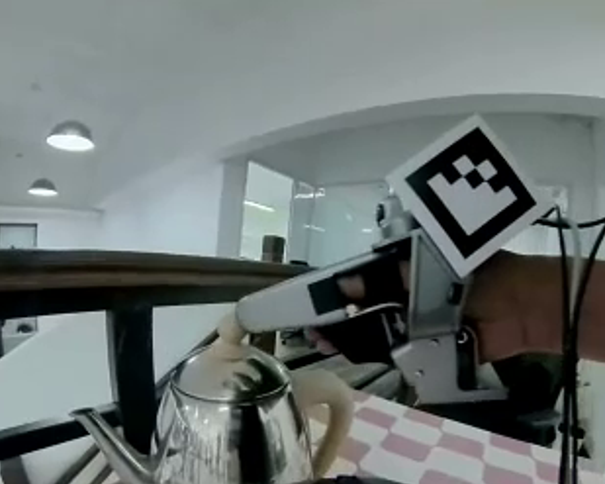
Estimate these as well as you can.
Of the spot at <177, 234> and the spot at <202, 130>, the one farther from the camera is the spot at <177, 234>.
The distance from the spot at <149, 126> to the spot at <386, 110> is 359cm.
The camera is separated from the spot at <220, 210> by 341cm.
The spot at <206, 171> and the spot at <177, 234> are 94cm apart.
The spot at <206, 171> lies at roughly 358cm from the camera.
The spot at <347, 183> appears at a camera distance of 437cm.
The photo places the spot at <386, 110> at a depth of 204cm.
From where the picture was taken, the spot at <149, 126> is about 419cm away.
